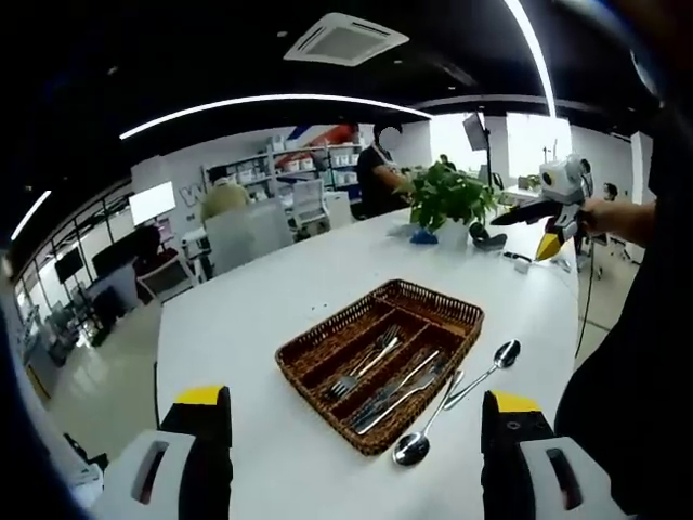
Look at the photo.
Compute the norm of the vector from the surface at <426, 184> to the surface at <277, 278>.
0.621 m
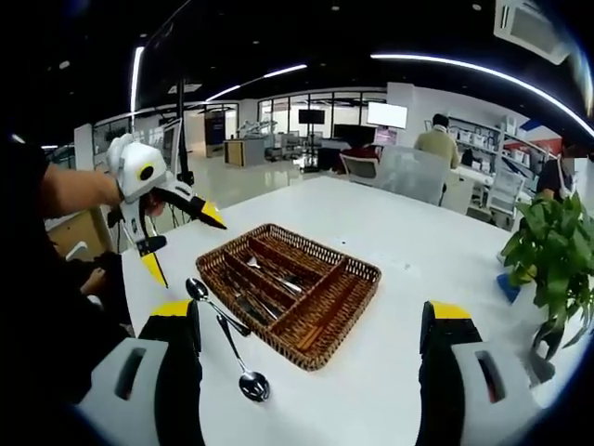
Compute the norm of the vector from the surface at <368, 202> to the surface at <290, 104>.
6.227 m
